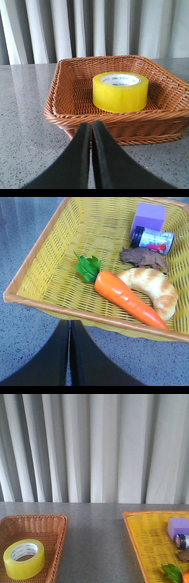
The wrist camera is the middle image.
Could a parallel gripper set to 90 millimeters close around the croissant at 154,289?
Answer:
yes
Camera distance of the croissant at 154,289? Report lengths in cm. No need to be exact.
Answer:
The depth is 32 centimeters.
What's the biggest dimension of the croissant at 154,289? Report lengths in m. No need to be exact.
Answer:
Roughly 0.09 meters at its longest.
